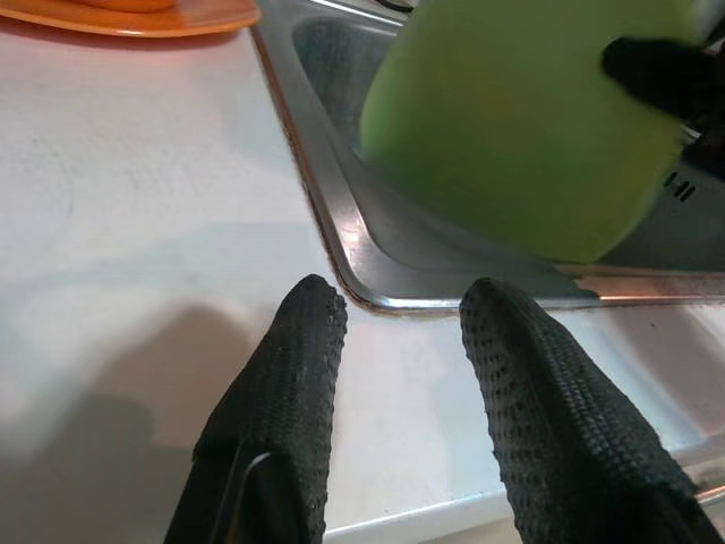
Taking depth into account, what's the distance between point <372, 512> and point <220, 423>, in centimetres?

Approximately 7 centimetres.

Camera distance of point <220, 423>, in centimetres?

Depth: 6 centimetres.

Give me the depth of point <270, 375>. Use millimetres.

I'd estimate 68 millimetres.

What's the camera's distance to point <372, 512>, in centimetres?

12 centimetres, roughly.

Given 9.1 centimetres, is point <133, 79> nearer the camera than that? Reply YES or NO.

NO

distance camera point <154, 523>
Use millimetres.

I'd say 98 millimetres.

